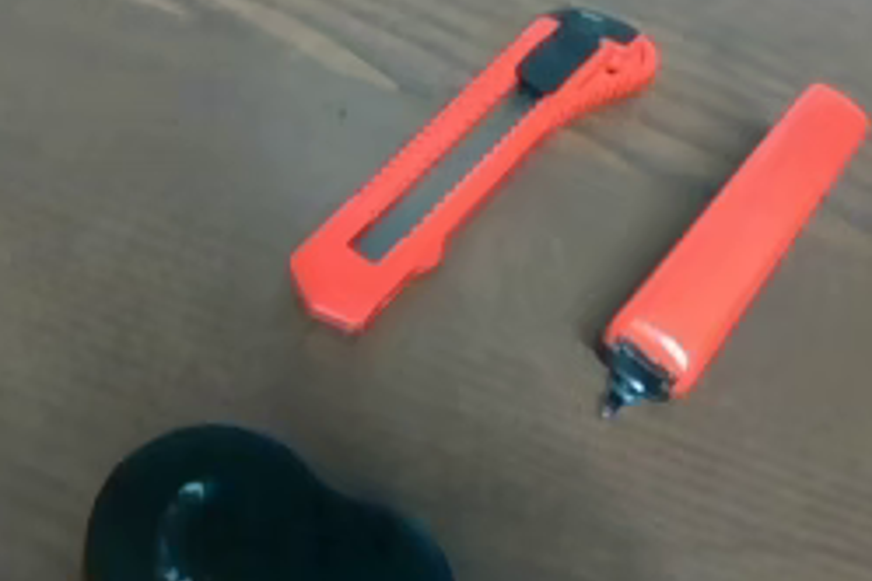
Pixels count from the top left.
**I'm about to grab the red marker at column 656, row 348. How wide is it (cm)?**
2.2

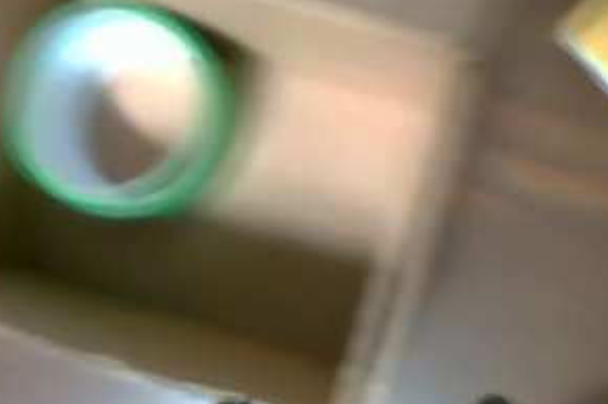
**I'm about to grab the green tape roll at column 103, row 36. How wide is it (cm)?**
9.4

